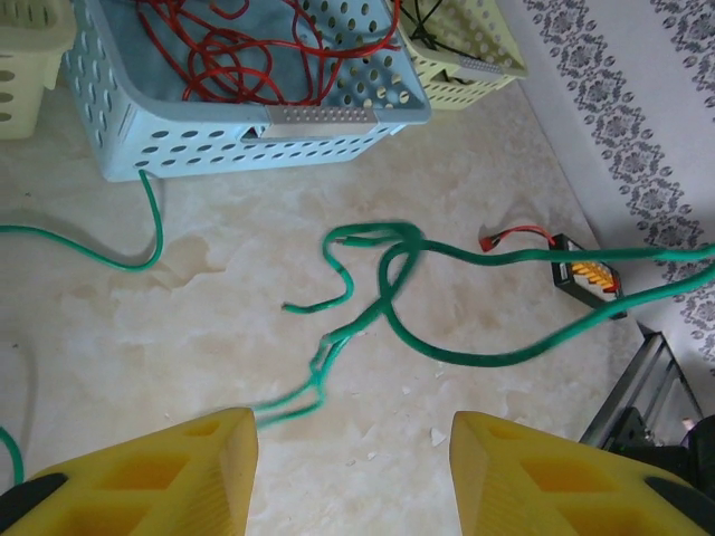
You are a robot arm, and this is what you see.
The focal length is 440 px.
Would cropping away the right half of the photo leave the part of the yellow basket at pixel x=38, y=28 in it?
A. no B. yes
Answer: B
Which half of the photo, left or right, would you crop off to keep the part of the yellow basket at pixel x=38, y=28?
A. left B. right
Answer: B
